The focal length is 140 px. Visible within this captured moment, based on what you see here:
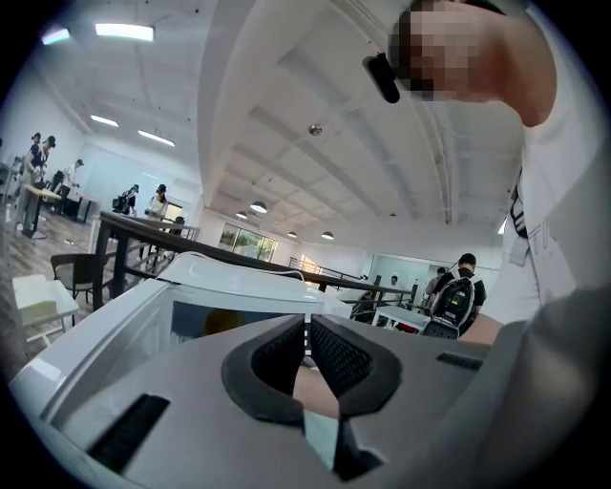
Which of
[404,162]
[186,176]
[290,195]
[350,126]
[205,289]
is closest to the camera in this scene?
[205,289]

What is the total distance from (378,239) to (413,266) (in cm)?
185.6

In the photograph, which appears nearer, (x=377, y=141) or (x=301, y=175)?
(x=377, y=141)

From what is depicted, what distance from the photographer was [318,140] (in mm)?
2942

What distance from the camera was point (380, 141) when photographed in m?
2.347

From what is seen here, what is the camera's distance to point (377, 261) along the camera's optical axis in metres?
5.798

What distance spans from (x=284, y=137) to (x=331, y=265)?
5.246m

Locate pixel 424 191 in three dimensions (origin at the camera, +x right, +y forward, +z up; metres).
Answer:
(3.175, 3.142, 1.408)

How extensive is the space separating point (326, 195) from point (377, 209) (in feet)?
6.837

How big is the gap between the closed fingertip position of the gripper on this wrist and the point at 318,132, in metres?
2.366

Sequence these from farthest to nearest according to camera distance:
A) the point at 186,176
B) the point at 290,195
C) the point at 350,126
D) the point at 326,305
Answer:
1. the point at 290,195
2. the point at 186,176
3. the point at 350,126
4. the point at 326,305

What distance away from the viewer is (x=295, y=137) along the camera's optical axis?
9.781 feet

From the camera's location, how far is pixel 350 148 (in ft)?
9.392

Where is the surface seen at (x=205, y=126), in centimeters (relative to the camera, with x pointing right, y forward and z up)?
(-115.6, 116.6, 133.7)

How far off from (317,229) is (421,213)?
4.412 metres

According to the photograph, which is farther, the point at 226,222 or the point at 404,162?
the point at 226,222

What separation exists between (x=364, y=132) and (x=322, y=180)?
2.350 m

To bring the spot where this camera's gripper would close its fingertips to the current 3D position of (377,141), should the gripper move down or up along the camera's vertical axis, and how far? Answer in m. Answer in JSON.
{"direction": "up", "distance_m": 2.099}

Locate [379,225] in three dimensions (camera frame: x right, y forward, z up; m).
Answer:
(2.945, 5.473, 0.713)

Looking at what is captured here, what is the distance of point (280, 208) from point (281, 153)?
3.148 metres

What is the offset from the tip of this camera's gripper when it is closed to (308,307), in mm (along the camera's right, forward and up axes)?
(-4, 229, -105)

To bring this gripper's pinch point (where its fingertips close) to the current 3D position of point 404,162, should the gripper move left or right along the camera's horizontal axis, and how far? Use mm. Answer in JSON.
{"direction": "right", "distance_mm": 2142}

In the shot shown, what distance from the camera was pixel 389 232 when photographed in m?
5.139

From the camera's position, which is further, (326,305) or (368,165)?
(368,165)

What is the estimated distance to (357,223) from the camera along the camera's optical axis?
6.115 metres

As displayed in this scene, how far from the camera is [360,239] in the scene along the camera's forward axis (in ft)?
19.341

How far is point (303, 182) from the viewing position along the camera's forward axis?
16.209 ft
